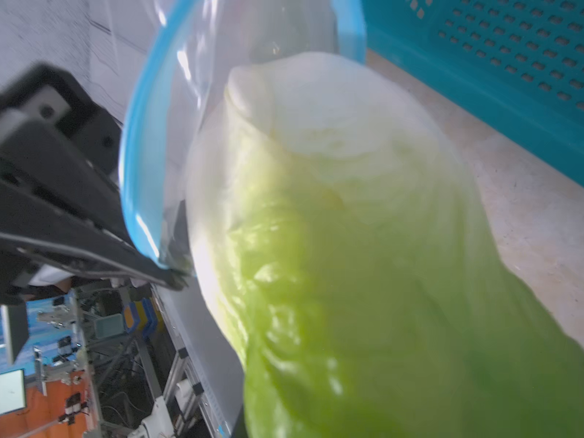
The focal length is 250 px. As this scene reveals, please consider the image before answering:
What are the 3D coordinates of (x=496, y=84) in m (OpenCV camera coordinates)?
(0.183, -0.112, 0.233)

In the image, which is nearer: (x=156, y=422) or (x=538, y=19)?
(x=538, y=19)

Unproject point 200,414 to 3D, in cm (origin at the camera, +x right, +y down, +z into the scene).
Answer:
(-27.8, 55.1, 70.8)

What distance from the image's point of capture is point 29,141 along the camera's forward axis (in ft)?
0.27

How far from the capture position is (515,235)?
0.23 m

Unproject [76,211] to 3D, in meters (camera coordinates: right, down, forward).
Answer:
(-0.080, -0.003, 0.088)

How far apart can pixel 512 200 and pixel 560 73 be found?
9.7cm

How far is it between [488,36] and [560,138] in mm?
106

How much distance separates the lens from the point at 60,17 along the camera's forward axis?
402mm

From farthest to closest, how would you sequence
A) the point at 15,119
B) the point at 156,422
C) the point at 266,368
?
the point at 156,422 > the point at 15,119 > the point at 266,368

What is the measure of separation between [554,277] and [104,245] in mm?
321

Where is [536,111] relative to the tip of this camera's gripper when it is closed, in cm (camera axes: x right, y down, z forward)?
(20.5, -13.7, 12.2)

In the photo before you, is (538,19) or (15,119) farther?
(538,19)

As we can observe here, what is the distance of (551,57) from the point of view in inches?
8.42

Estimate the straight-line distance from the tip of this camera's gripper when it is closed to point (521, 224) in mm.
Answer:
252

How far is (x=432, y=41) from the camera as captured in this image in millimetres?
265

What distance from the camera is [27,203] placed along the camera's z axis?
81 mm

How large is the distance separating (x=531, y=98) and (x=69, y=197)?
324mm

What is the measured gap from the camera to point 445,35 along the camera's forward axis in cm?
25.8

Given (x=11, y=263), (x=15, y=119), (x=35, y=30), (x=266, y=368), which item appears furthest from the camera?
(x=35, y=30)

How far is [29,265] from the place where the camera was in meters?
0.12

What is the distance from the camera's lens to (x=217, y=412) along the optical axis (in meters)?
0.59

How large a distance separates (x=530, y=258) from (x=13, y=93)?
358mm

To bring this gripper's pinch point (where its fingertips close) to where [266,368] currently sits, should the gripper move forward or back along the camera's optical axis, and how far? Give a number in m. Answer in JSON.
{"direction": "back", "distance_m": 0.030}

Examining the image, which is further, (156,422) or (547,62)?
(156,422)

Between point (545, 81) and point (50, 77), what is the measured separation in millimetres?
336

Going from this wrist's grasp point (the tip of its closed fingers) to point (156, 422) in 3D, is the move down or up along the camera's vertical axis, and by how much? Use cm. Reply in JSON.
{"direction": "down", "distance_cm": 56.0}
